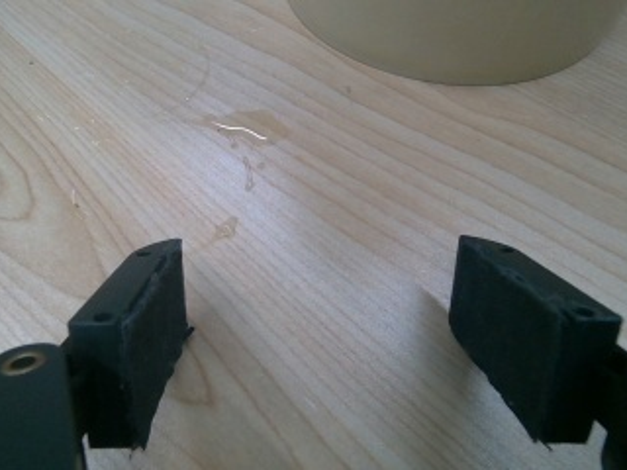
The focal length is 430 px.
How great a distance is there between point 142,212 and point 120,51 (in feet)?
0.248

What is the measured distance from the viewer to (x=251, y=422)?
9.4 centimetres

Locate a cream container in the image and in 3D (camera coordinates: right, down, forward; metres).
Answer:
(455, 34), at (0.044, -0.063, 0.137)

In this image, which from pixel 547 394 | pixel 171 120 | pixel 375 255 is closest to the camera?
pixel 547 394

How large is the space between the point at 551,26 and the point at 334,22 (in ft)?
0.228

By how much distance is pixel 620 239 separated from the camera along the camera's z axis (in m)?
0.124

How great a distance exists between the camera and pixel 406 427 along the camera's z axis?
9.6 centimetres

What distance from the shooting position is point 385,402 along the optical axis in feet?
0.323

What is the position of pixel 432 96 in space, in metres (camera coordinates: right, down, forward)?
(0.040, -0.048, 0.150)

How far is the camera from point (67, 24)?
162mm

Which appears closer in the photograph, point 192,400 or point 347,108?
point 192,400

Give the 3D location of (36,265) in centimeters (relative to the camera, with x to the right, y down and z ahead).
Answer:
(-7.5, 0.8, 11.0)

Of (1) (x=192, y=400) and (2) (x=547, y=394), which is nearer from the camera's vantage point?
(2) (x=547, y=394)

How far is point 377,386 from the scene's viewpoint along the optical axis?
100mm

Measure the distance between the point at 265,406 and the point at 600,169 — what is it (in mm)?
122

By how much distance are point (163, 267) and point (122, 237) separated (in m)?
0.048

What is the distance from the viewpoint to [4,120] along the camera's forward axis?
0.135m

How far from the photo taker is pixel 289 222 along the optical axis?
0.121m
